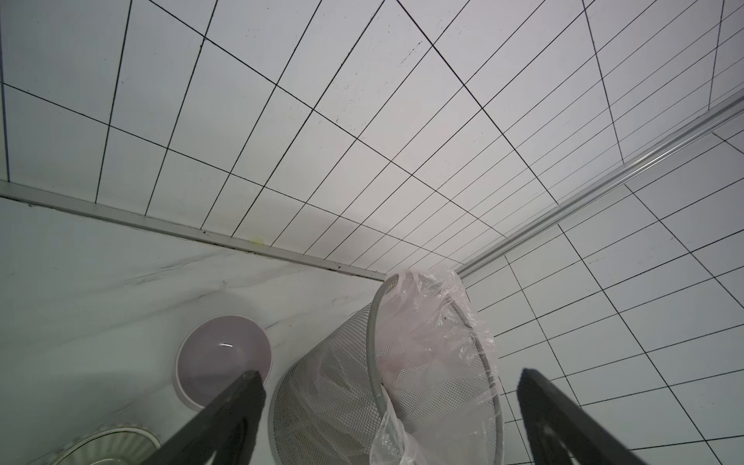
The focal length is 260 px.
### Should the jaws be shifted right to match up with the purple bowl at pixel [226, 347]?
No

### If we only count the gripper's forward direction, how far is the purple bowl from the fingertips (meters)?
0.212 m

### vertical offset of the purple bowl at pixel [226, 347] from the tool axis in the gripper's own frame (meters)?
Down 0.229 m

